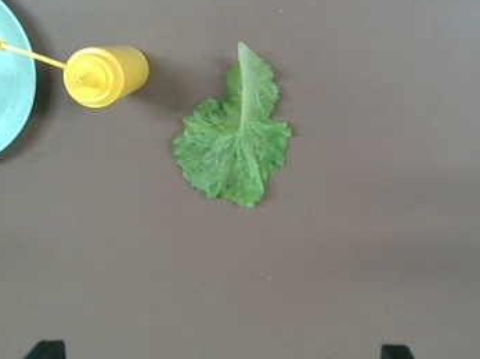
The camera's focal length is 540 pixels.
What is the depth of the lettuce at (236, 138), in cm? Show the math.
Physical size ≈ 14.2 cm
Opposite edges: (199, 190), (277, 84)
Size in pixels = √((277 − 199)² + (190 − 84)²) = 132 px
Distance = focal length × physical size ÷ size in pixels = 540 × 14.2 ÷ 132 = 58.1 cm
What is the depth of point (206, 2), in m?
0.552
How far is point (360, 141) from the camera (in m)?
0.589
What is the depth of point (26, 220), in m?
0.593
